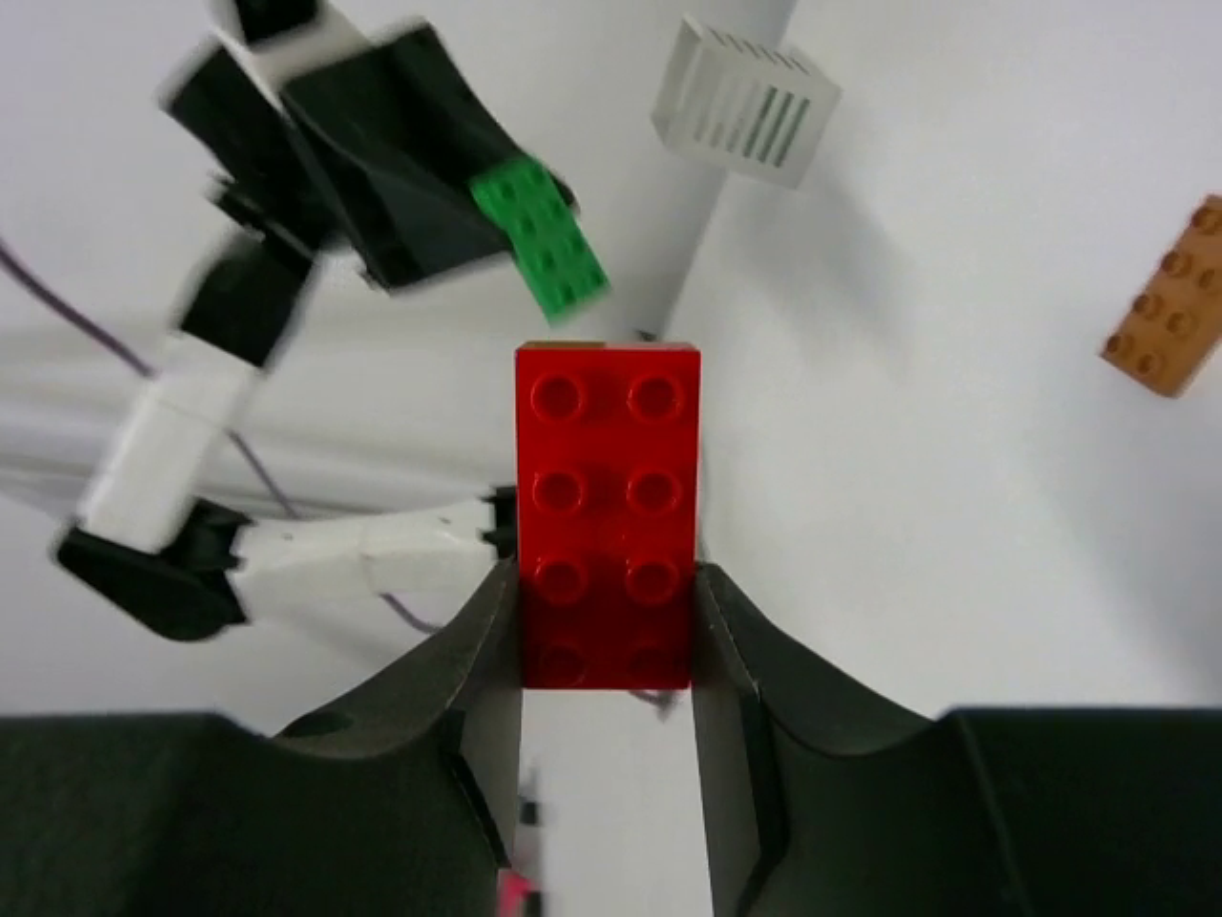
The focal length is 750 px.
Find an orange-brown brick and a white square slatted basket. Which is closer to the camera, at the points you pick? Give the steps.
Orange-brown brick: at (1169, 333), depth ≈ 26.0 cm
White square slatted basket: at (745, 106), depth ≈ 51.9 cm
Depths: 26.0 < 51.9
Answer: orange-brown brick
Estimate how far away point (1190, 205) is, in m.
0.27
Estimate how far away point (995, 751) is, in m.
0.04
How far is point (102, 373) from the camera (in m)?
0.86
